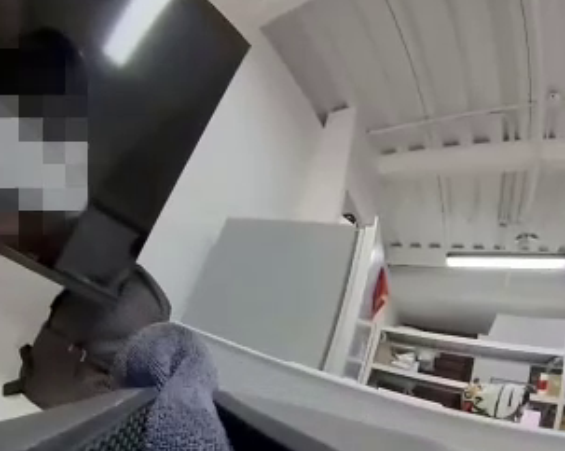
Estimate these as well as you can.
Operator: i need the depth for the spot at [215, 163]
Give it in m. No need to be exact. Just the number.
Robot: 1.15
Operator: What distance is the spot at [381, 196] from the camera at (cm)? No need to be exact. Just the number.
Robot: 256
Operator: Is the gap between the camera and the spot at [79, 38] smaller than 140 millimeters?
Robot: no
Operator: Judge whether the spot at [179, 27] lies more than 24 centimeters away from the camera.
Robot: yes
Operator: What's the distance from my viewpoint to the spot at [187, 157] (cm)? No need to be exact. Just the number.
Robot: 50
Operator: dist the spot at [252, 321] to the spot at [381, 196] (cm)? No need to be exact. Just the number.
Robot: 205
